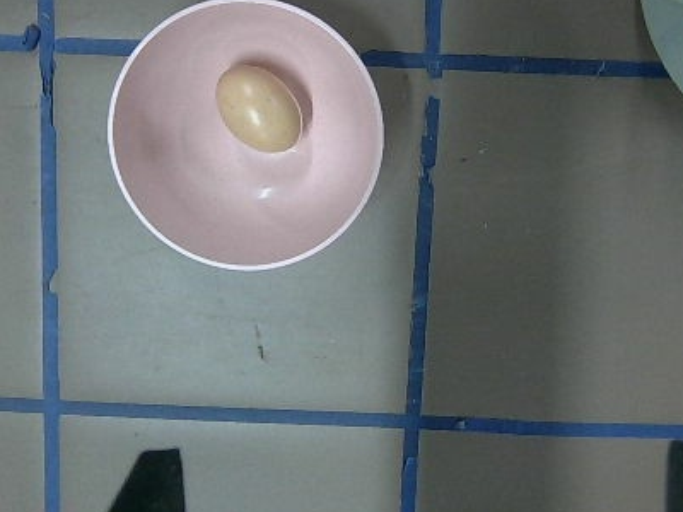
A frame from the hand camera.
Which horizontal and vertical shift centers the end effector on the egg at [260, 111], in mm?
Needs 69 mm to the left and 67 mm up to point at the egg at [260, 111].
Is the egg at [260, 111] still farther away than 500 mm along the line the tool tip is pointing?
no
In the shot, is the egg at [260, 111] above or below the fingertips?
In the shot, the egg at [260, 111] is above the fingertips.
